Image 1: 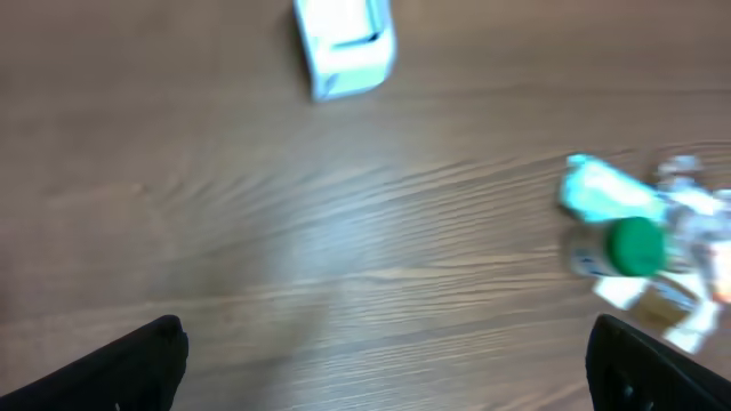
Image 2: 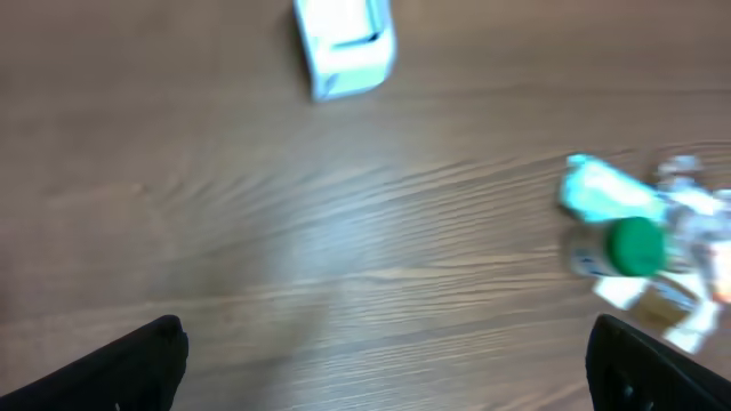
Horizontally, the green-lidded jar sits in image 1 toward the right.
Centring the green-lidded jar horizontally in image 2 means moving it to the left.
